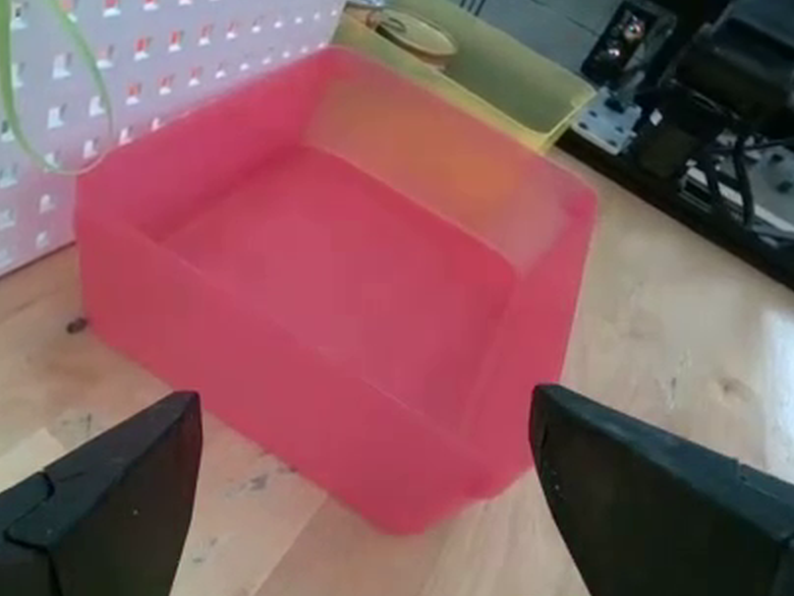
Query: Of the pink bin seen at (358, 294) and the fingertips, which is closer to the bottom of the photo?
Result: the fingertips
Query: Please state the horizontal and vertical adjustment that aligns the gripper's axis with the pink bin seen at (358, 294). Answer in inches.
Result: 0.7 inches to the right; 2.3 inches down
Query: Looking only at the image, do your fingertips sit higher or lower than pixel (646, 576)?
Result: higher
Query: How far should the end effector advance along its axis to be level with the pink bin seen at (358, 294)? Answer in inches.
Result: 8.7 inches
